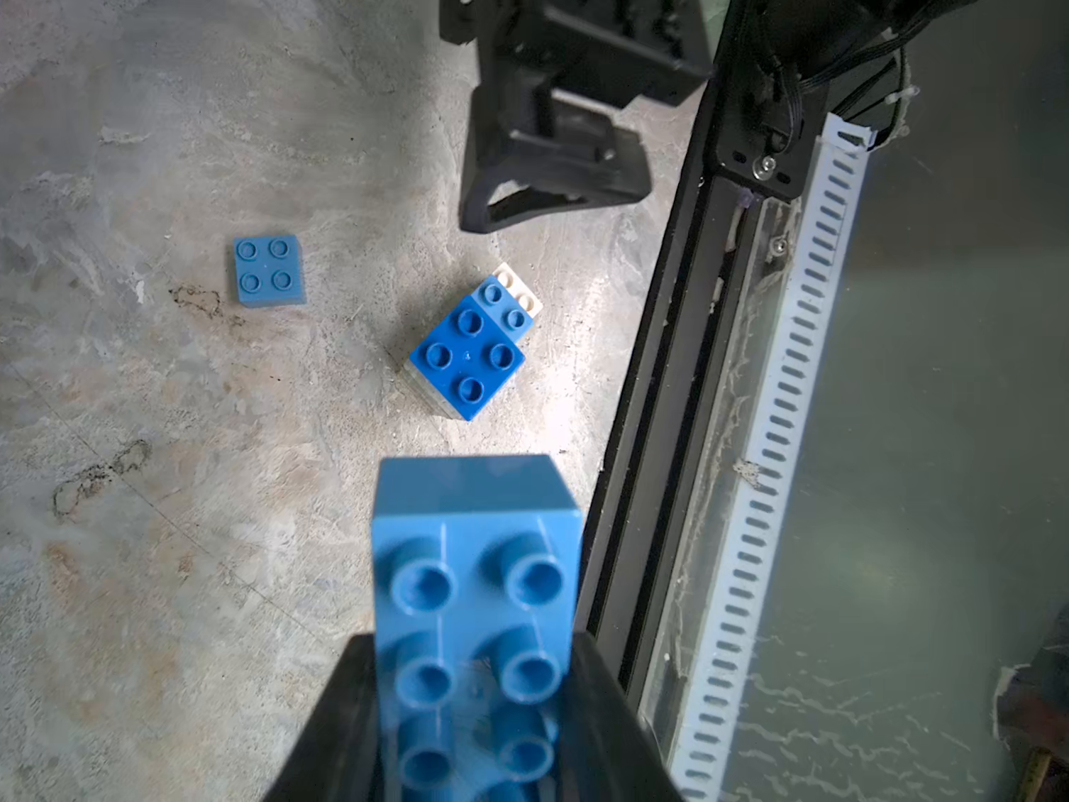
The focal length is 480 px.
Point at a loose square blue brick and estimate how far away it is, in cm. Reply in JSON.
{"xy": [269, 270], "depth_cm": 25.3}
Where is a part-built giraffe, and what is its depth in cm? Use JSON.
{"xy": [468, 352], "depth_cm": 26.3}
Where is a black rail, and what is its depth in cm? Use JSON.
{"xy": [670, 363], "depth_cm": 31.0}
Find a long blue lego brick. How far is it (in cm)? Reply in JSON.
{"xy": [475, 577], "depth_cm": 6.7}
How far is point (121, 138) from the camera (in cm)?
26.1
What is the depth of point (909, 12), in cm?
25.5
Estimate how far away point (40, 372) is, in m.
0.251
